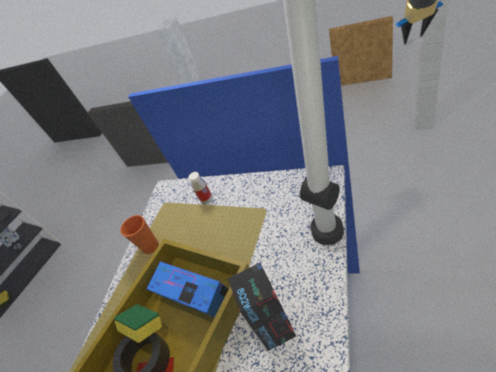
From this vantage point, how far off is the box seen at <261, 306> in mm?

593 millimetres

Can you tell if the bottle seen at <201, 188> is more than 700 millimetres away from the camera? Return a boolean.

true

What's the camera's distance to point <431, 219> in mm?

1786 millimetres

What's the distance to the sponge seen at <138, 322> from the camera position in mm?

734 millimetres

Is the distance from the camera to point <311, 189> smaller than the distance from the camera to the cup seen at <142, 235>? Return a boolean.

true

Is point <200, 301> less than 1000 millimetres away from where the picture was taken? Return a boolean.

true

